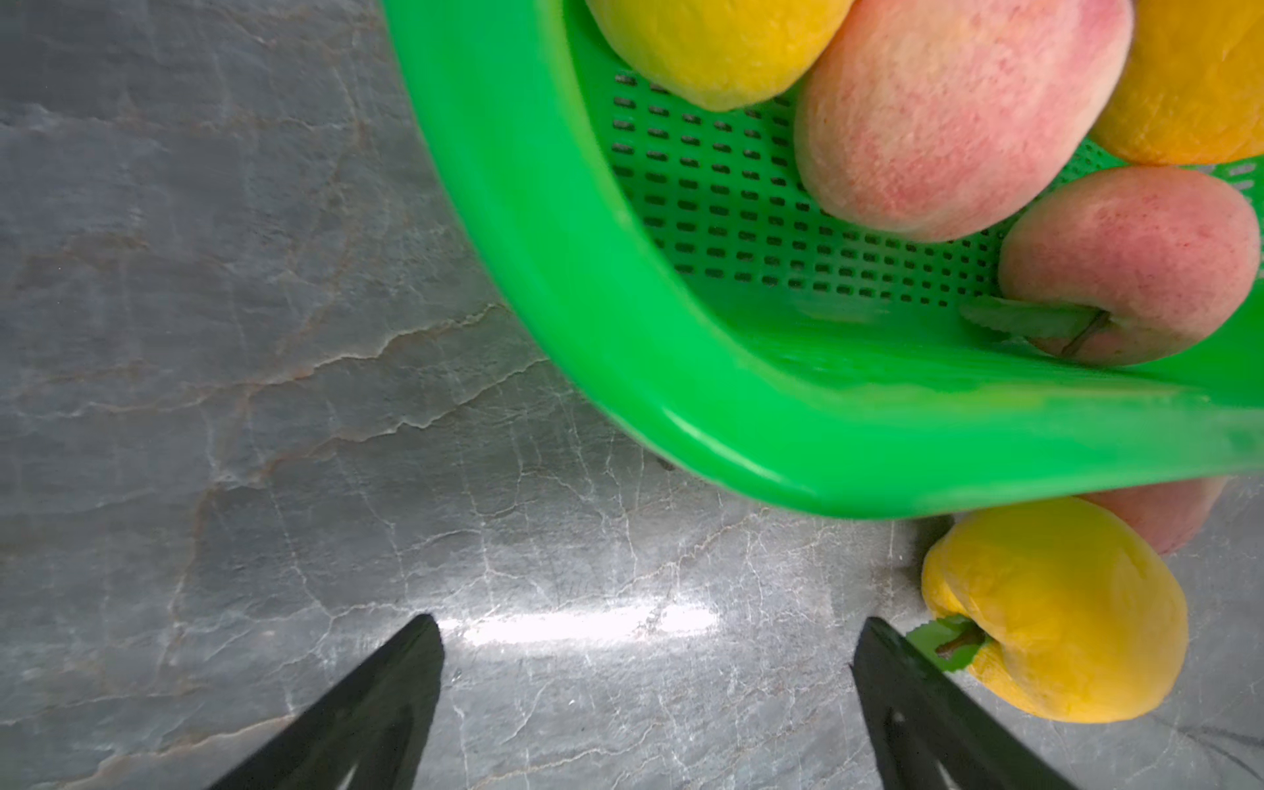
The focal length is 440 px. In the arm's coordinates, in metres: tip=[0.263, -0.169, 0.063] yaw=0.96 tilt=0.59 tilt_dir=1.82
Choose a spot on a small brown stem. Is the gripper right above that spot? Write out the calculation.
Small brown stem: at (972, 637)
Where the gripper would land: (576, 552)
Offset right in the image ~ 0.148 m
Offset up in the image ~ -0.042 m
Image right, in the arm's axes = (cos(yaw), sin(yaw)) = (cos(0.96), sin(0.96)) = (0.574, 0.819)
Image up, in the arm's axes = (-sin(yaw), cos(yaw)) = (-0.819, 0.574)
Move = offset right * image right + offset up * image up = 0.148 * (0.574, 0.819) + (-0.042) * (-0.819, 0.574) = (0.119, 0.097) m
Target = tip + move = (0.263, -0.169) + (0.119, 0.097) = (0.382, -0.072) m
Length of the move = sqrt(0.119**2 + 0.097**2) = 0.154 m
Lined up (within 0.02 m)? 0.154 >= 0.02, so no
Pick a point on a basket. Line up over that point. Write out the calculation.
Basket: at (735, 343)
Where the gripper would land: (576, 552)
Offset right in the image ~ -0.006 m (measured in the arm's xy plane; from this camera angle, the point appears right of the landing spot)
Offset up in the image ~ 0.057 m
Image right, in the arm's axes = (cos(yaw), sin(yaw)) = (cos(0.96), sin(0.96)) = (0.574, 0.819)
Image up, in the arm's axes = (-sin(yaw), cos(yaw)) = (-0.819, 0.574)
Move = offset right * image right + offset up * image up = -0.006 * (0.574, 0.819) + 0.057 * (-0.819, 0.574) = (-0.050, 0.028) m
Target = tip + move = (0.263, -0.169) + (-0.050, 0.028) = (0.213, -0.141) m
Length of the move = sqrt((-0.050)**2 + 0.028**2) = 0.057 m
Already lined up (within 0.02 m)? 0.057 >= 0.02, so no
